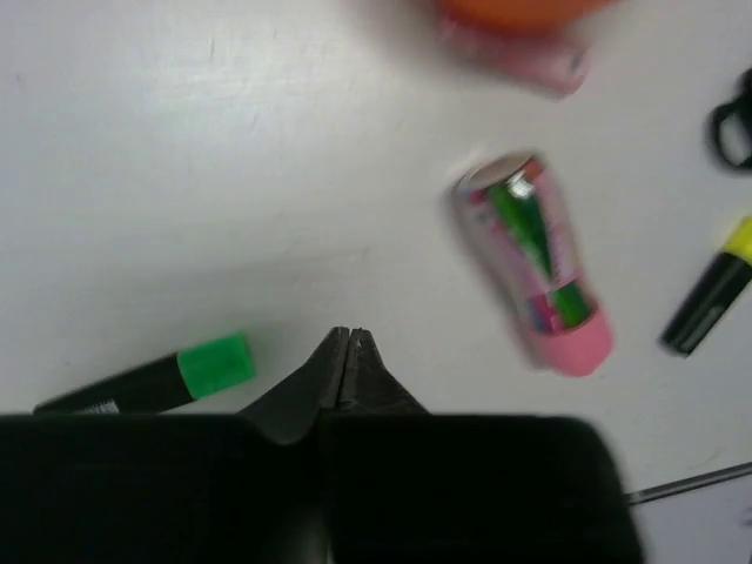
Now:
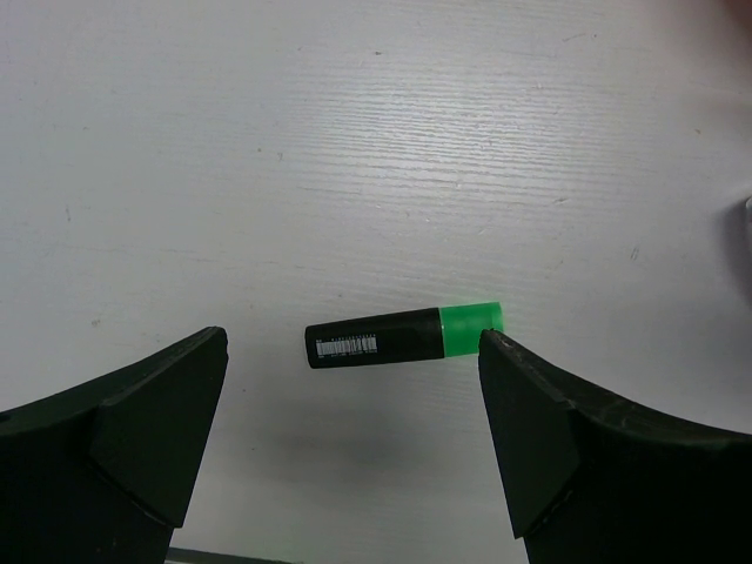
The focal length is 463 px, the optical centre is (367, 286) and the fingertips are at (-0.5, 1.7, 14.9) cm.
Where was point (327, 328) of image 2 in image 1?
[57, 404]
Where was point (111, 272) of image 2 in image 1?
out of view
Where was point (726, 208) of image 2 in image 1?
[443, 192]
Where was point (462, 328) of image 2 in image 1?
[205, 367]
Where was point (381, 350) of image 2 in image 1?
[124, 411]
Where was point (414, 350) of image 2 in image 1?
[160, 402]
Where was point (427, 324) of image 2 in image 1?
[166, 375]
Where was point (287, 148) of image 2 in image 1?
out of view
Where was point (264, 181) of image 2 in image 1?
out of view
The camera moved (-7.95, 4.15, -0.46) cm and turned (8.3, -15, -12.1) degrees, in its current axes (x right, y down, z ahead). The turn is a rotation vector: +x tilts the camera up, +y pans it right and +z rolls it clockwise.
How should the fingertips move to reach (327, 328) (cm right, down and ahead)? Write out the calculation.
Match in image 1: (57, 404)
Lens distortion: small
With the camera's turn undone = (57, 404) rotated by (-8.3, 15, 12.1) degrees = (180, 407)
Shift in x = 180 - 327 = -147 px
Pixels from centre = 180 - 367 = -187 px
Depth = (focal length * move right - pixels from centre * move ahead) / shift = (463 * (-7.95) - (-187) * (-0.46)) / (-147) = (-3680.85 - 86.02) / (-147) = -3766.87 / (-147) = 25.6 cm
Right of the camera = (x - centre x) * depth / focal length = (327 - 367) * 25.6 / 463 = -2.2 cm
Down from the camera = (y - centre y) * depth / focal length = (328 - 286) * 25.6 / 463 = 2.3 cm
From the fingertips = (right, down, depth) - fingertips = (-2.2, 2.3, 25.6) - (-0.5, 1.7, 14.9) = (-1.7, 0.6, 10.7) cm
Between the fingers? no
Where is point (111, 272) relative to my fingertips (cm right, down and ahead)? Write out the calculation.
Match in image 1: out of view, so can't triangulate
Estimated depth ≈ 26.3 cm
Right of the camera ≈ -14.7 cm
Down from the camera ≈ -0.8 cm
From the fingertips = (right, down, depth) - fingertips = (-14.7, -0.8, 26.3) - (-0.5, 1.7, 14.9) = (-14.2, -2.5, 11.4) cm
Between the fingers? no
